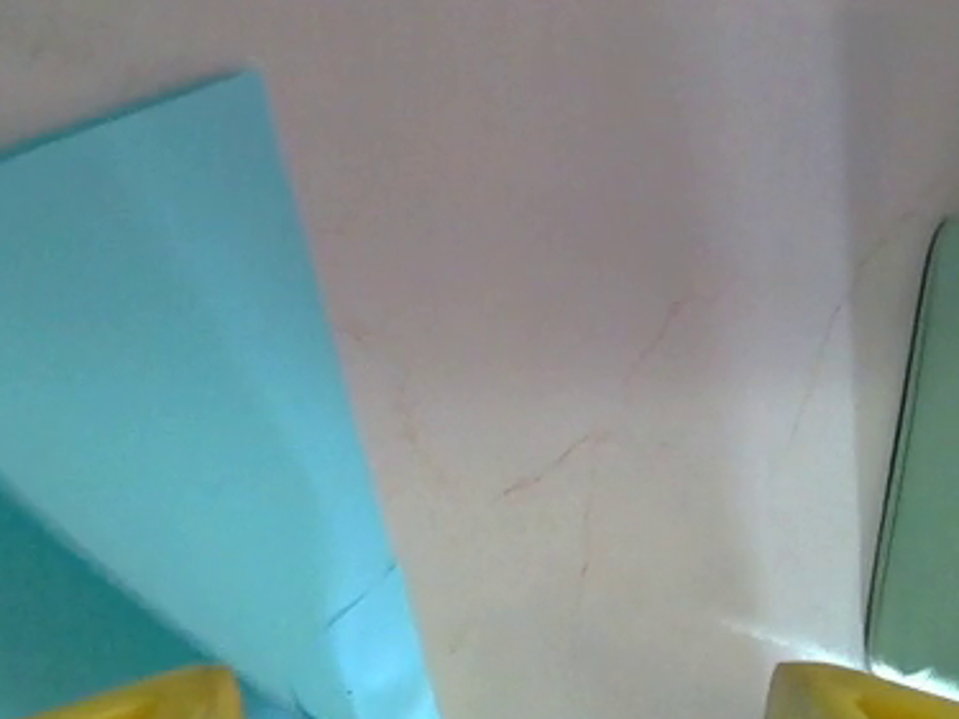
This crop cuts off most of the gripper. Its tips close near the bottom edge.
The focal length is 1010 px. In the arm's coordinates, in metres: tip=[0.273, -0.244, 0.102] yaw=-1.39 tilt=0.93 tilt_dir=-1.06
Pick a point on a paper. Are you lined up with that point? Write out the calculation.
Paper: pixel (11, 464)
Spot straight below the gripper: (34, 519)
Offset right in the image ≈ -0.002 m
Offset up in the image ≈ 0.010 m
Image right, in the arm's axes = (cos(yaw), sin(yaw)) = (cos(-1.39), sin(-1.39)) = (0.180, -0.984)
Image up, in the arm's axes = (-sin(yaw), cos(yaw)) = (0.984, 0.180)
Move = offset right × image right + offset up × image up = -0.002 × (0.180, -0.984) + 0.010 × (0.984, 0.180) = (0.009, 0.004) m
Goal = tip + move = (0.273, -0.244) + (0.009, 0.004) = (0.282, -0.240) m
Length of the move = √(0.009² + 0.004²) = 0.010 m
Lined up (within 0.02 m)? 0.010 < 0.02, so yes
